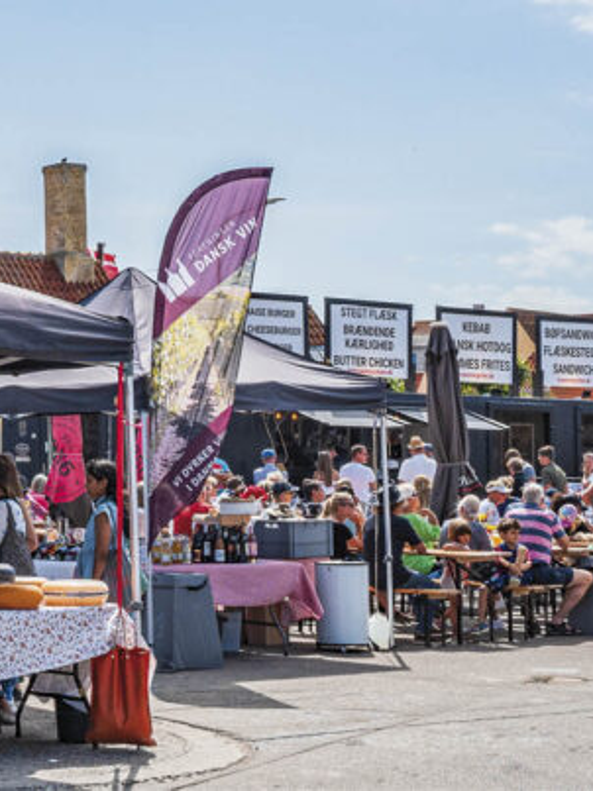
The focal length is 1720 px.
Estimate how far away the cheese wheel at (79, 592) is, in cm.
894.5
